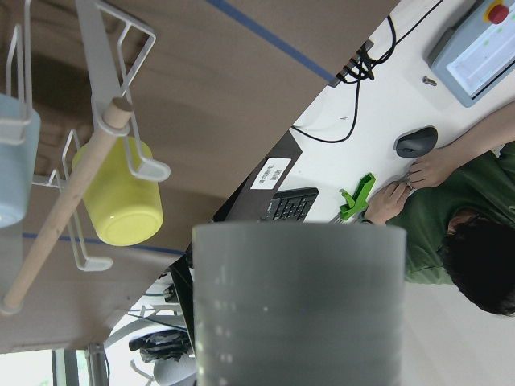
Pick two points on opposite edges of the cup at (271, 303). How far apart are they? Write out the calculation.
Actual size ≈ 5.5 cm
Endpoints: (194, 303), (402, 303)
Size in pixels = 402 - 194 = 208 px
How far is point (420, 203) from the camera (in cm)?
112.0
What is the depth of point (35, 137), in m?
0.29
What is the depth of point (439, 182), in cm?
98.8
